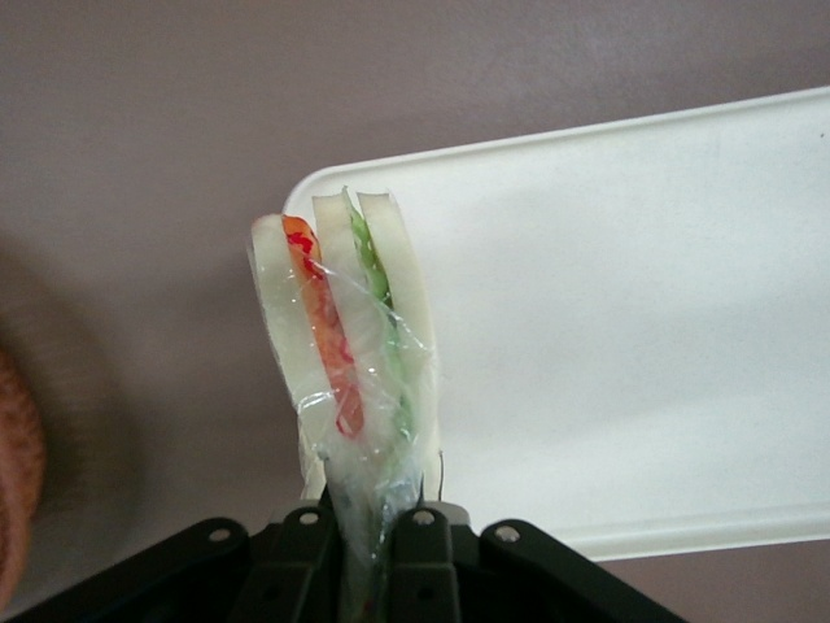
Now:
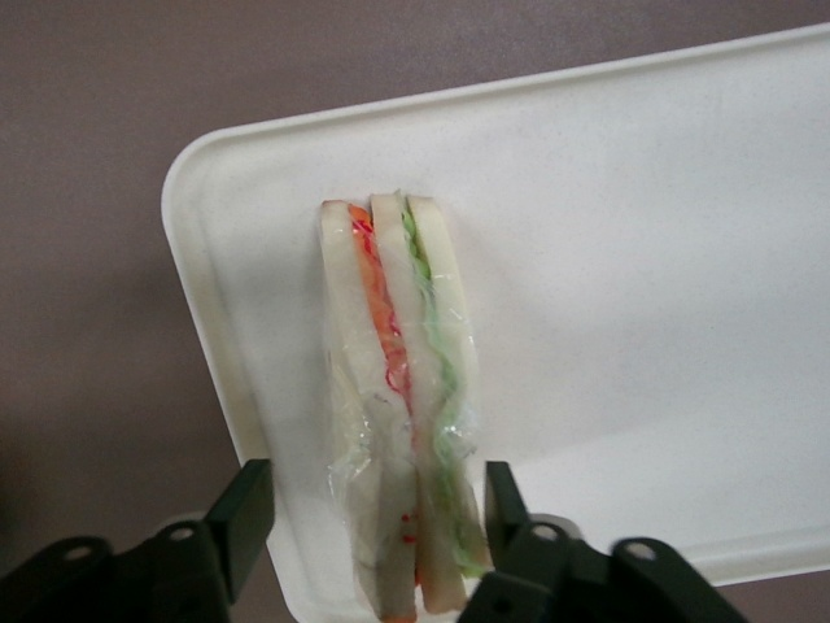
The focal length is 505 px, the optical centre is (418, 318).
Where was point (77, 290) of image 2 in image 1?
[211, 284]
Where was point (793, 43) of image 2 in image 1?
[776, 104]
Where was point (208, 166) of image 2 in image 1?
[317, 193]
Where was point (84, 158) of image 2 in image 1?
[226, 187]
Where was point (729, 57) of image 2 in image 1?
[725, 114]
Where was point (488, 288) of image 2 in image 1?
[528, 291]
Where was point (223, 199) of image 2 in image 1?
hidden
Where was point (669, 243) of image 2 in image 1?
[676, 259]
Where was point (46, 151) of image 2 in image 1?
[199, 181]
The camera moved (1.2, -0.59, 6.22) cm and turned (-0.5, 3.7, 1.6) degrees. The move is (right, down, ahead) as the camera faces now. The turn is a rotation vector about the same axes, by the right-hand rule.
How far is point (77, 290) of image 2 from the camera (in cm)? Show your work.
Same point in image 1: (211, 284)
Lens distortion: small
Without the rotation = (211, 284) rotated by (0.5, -3.7, -1.6) degrees = (171, 285)
Disparity in x = 171 − 77 = 94 px
Pixels from centre = 171 − 418 = -247 px
Depth = (focal length × move right − pixels from centre × move ahead) ÷ disparity = (505 × 1.2 − (-247) × 6.22) ÷ 94 = (606 − (-1536.34)) ÷ 94 = 2142.34 ÷ 94 = 22.8 cm
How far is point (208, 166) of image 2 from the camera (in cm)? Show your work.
Same point in image 1: (317, 193)
Lens distortion: small
Without the rotation = (317, 193) rotated by (0.5, -3.7, -1.6) degrees = (279, 190)
Disparity in x = 279 − 208 = 71 px
Pixels from centre = 279 − 418 = -139 px
Depth = (focal length × move right − pixels from centre × move ahead) ÷ disparity = (505 × 1.2 − (-139) × 6.22) ÷ 71 = (606 − (-864.58)) ÷ 71 = 1470.58 ÷ 71 = 20.7 cm
